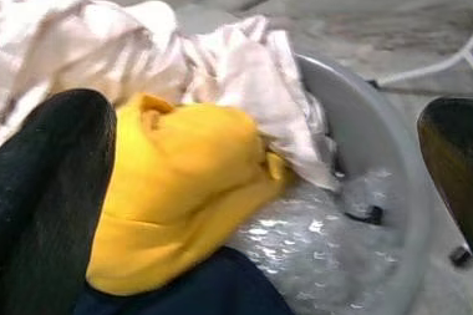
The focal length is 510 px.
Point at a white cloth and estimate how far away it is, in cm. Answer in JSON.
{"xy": [28, 47], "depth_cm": 35.7}
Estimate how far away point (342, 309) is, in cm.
26.7
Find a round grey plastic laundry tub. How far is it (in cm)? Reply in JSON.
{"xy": [374, 138], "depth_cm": 40.7}
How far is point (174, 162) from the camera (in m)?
0.277
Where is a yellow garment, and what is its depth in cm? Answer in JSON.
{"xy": [193, 172], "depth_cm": 27.9}
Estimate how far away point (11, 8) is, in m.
0.373
